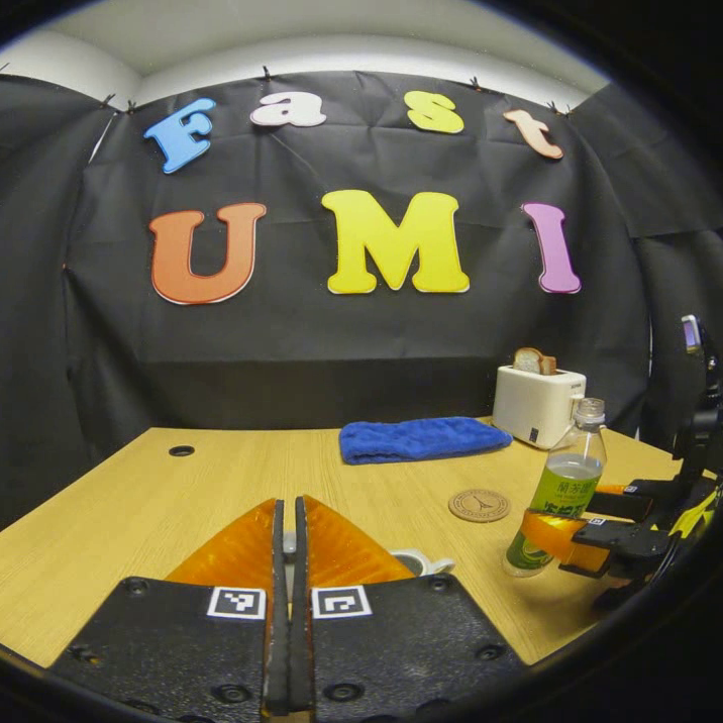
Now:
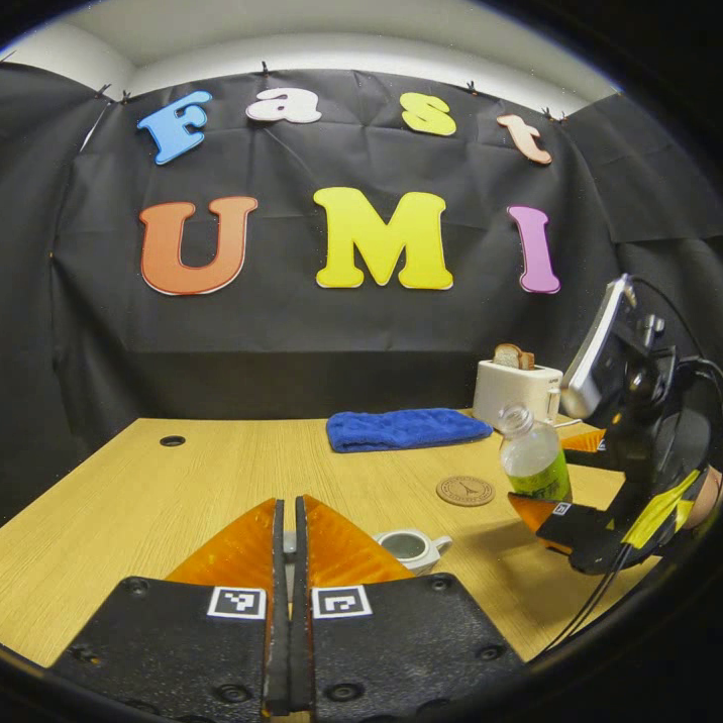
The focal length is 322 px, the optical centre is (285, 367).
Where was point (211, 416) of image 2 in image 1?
[222, 426]
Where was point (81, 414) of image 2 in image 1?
[95, 423]
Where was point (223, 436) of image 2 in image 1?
[233, 446]
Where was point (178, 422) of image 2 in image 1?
[189, 432]
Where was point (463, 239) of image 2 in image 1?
[479, 239]
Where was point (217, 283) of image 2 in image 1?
[228, 291]
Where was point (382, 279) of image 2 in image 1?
[395, 283]
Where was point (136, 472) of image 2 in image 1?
[143, 479]
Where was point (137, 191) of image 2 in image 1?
[146, 200]
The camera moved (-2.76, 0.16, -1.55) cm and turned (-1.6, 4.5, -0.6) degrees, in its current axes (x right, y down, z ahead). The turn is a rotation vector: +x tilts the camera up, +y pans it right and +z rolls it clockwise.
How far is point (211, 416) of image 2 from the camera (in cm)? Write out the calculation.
Same point in image 1: (222, 426)
Lens distortion: too large to triangulate
Estimated depth: about 73.1 cm
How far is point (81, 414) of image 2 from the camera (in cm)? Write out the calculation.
Same point in image 1: (95, 423)
Lens distortion: too large to triangulate
Estimated depth: about 71.8 cm
